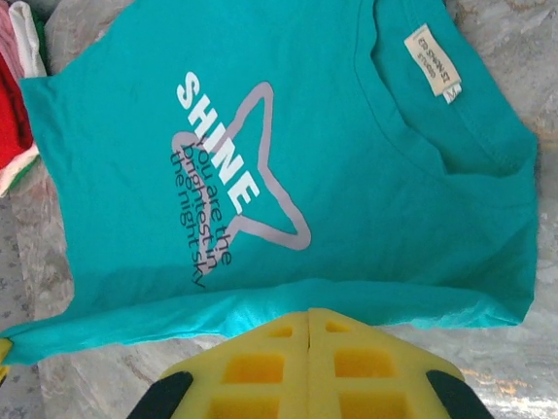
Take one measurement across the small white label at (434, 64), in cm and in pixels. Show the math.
True span ≈ 1.5 cm
Edges: (423, 71), (447, 57)
Span in the image = √((447 − 423)² + (71 − 57)²) = 28 px
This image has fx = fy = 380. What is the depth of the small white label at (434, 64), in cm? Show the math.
Depth = focal length × true span ÷ span in the image = 380 × 1.5 ÷ 28 = 20.4 cm
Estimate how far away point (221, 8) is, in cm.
32.3
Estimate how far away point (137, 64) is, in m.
0.403
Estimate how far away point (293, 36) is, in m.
0.279
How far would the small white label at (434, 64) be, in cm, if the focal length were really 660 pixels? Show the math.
Depth = focal length × true span ÷ span in the image = 660 × 1.5 ÷ 28 = 35.4 cm
